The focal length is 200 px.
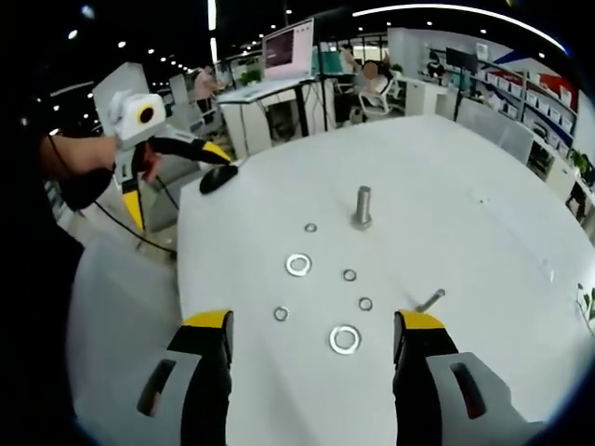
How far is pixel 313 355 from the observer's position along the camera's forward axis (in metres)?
0.179

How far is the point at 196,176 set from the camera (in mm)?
1218

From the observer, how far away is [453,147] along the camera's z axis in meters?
0.467

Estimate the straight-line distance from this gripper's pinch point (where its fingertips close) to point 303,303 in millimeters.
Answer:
103

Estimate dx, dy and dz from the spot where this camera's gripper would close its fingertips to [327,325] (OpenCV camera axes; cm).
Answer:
(2.2, 4.9, 7.5)

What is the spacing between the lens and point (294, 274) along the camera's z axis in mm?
252

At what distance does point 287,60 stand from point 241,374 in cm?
86.1

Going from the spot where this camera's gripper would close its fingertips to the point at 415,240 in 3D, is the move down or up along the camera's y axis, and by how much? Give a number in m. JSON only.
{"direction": "up", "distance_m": 0.042}

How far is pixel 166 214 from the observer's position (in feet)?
3.253

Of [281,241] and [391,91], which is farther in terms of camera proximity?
[391,91]

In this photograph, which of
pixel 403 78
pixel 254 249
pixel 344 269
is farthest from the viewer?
pixel 403 78

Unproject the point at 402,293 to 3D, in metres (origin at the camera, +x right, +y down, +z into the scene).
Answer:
(0.120, 0.081, 0.212)

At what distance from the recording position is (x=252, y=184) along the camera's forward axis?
412mm

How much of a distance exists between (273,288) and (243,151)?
2.230 m

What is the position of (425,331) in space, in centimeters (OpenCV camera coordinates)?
(6.1, 5.2, 7.5)

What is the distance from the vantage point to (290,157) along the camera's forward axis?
475 millimetres

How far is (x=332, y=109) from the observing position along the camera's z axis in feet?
6.507

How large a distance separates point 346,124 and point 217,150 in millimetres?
2319

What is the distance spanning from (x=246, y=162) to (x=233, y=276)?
341mm

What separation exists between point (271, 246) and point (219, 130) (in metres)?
2.780

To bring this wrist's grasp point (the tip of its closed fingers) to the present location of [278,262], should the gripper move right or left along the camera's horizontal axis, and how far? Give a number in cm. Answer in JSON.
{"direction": "left", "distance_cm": 4.0}

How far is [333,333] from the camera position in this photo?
0.194 m

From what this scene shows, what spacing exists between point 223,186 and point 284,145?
0.220 meters

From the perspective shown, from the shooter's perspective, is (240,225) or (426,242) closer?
(426,242)

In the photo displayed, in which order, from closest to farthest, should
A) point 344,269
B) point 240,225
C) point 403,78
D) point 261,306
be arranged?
point 261,306, point 344,269, point 240,225, point 403,78

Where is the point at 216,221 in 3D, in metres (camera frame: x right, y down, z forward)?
(-0.167, -0.010, 0.346)
